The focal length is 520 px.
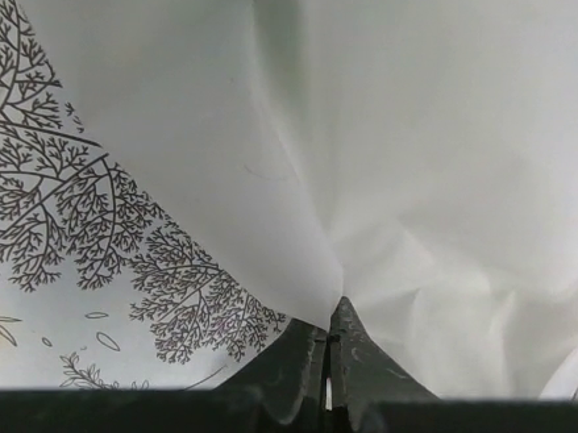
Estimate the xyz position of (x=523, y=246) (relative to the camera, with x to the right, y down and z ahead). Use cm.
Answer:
(11.2, 1.4, 23.6)

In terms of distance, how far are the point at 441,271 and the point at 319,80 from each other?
99 mm

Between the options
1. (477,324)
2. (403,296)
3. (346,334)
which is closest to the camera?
(346,334)

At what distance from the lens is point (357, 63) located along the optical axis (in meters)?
0.17

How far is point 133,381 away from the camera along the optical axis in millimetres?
162

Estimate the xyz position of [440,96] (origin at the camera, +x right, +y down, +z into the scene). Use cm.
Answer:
(5.6, -4.4, 18.8)

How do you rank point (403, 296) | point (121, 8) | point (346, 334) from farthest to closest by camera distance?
point (403, 296) → point (121, 8) → point (346, 334)

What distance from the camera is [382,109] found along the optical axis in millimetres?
178

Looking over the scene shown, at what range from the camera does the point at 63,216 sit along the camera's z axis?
0.454ft

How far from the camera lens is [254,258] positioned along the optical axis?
0.17 m

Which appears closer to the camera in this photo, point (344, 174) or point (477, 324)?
point (344, 174)

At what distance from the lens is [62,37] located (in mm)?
127

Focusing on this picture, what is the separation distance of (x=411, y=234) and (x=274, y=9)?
0.323 ft

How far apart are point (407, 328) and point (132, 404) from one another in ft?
0.62

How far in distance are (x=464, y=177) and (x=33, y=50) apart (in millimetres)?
154

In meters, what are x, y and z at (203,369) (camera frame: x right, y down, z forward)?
(-0.029, 0.052, 0.174)

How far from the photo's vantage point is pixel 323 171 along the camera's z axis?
17.7 centimetres

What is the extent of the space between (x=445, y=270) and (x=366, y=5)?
11.2 centimetres

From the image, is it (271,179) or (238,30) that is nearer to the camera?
(238,30)

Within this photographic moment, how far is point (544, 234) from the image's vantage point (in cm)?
24.0

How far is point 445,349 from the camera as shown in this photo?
0.23 m

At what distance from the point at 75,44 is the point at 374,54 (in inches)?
3.53
